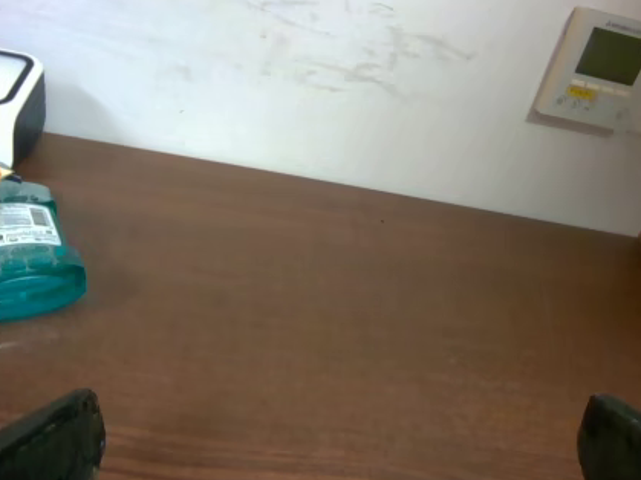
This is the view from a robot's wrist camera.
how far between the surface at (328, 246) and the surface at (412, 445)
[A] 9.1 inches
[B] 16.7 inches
[A] 9.1 inches
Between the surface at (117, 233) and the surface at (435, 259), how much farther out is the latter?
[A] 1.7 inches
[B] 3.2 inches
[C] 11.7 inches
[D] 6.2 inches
[B] 3.2 inches
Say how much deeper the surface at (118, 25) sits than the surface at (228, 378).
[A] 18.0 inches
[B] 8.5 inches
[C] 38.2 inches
[B] 8.5 inches
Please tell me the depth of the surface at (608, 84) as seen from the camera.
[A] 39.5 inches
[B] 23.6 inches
[B] 23.6 inches
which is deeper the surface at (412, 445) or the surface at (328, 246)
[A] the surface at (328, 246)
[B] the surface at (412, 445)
[A] the surface at (328, 246)
